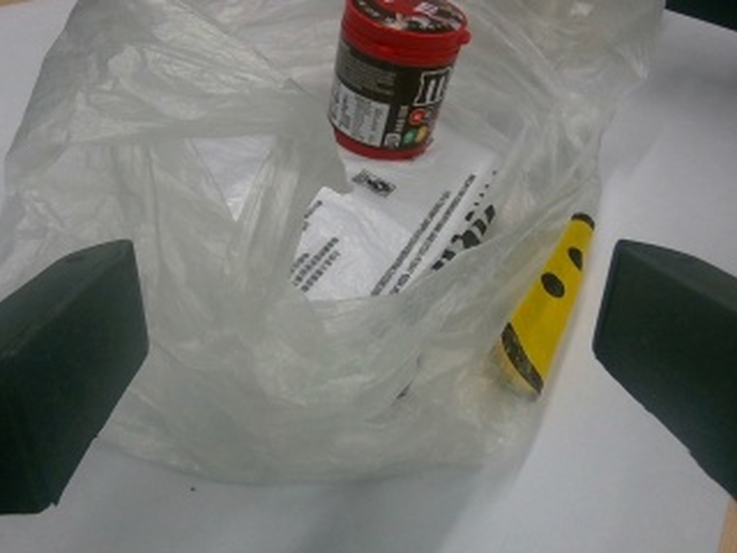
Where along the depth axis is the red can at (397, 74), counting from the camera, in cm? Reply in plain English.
Relative to the camera, the red can at (397, 74) sits at a depth of 25.4 cm.
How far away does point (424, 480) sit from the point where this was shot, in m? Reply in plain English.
From where the picture was taken, point (424, 480) is about 0.169 m away.
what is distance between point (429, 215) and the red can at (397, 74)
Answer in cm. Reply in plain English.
Measured in 3D, the distance from point (429, 215) to the red can at (397, 74) is 7.3 cm.
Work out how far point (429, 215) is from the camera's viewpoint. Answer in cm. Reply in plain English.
Point (429, 215) appears at a camera distance of 26.8 cm.
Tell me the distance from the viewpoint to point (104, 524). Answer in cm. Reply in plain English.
In camera coordinates, point (104, 524) has a depth of 14.1 cm.
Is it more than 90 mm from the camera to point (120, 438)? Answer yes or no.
yes
